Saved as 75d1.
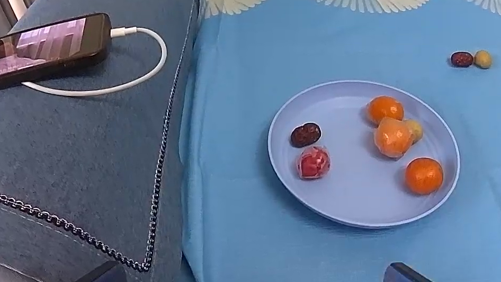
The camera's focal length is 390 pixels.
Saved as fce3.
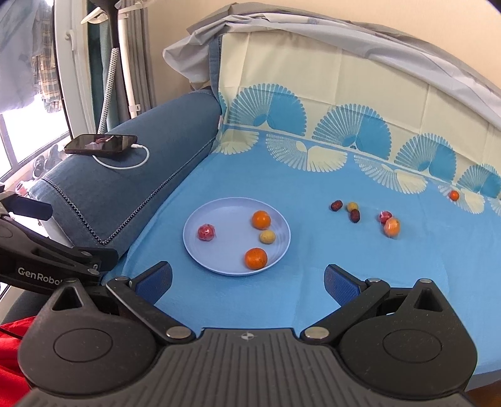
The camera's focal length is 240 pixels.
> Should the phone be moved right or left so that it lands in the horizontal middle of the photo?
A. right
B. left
A
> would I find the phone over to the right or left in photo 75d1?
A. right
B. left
B
